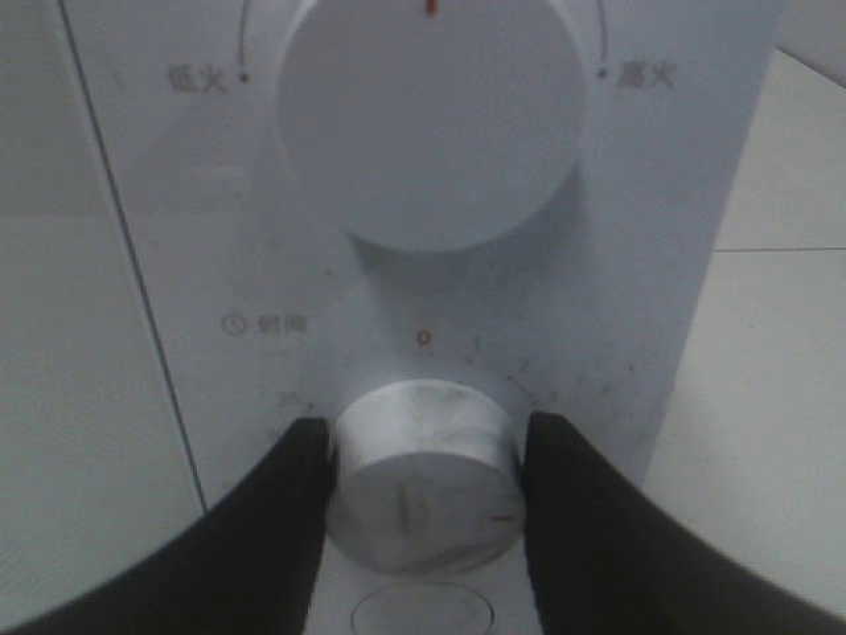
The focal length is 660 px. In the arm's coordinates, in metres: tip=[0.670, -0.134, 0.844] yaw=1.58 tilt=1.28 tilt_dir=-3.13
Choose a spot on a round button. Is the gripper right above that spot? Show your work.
Round button: at (423, 615)
Where the gripper would land: (423, 462)
Error right in the image ≈ 0.002 m
Error up in the image ≈ 0.001 m
Image right, in the arm's axes = (cos(yaw), sin(yaw)) = (cos(1.58), sin(1.58)) = (-0.009, 1.000)
Image up, in the arm's axes = (-sin(yaw), cos(yaw)) = (-1.000, -0.009)
Move = error right · image right + error up · image up = 0.002 · (-0.009, 1.000) + 0.001 · (-1.000, -0.009) = (-0.001, 0.002) m
Goal = tip + move = (0.670, -0.134) + (-0.001, 0.002) = (0.669, -0.132) m
Length of the move = √((-0.001)² + 0.002²) = 0.002 m
Lined up (within 0.02 m)? 0.002 < 0.02, so yes
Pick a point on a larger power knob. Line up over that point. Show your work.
Larger power knob: at (428, 119)
Where the gripper would land: (423, 462)
Error right in the image ≈ -0.001 m
Error up in the image ≈ 0.004 m
Image right, in the arm's axes = (cos(yaw), sin(yaw)) = (cos(1.58), sin(1.58)) = (-0.009, 1.000)
Image up, in the arm's axes = (-sin(yaw), cos(yaw)) = (-1.000, -0.009)
Move = error right · image right + error up · image up = -0.001 · (-0.009, 1.000) + 0.004 · (-1.000, -0.009) = (-0.004, -0.001) m
Goal = tip + move = (0.670, -0.134) + (-0.004, -0.001) = (0.666, -0.135) m
Length of the move = √((-0.004)² + (-0.001)²) = 0.004 m
Lined up before the move (within 0.02 m)? 0.004 < 0.02, so yes
